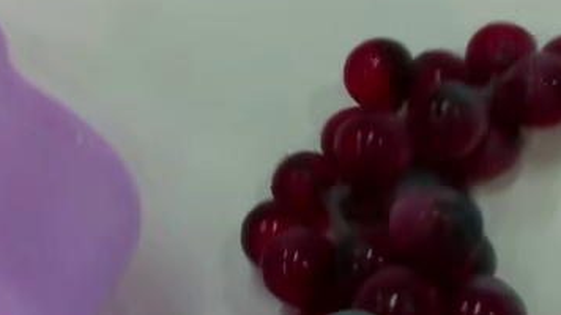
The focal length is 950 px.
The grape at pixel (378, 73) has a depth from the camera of 24.1 cm.
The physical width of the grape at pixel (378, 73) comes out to 1.7 cm.
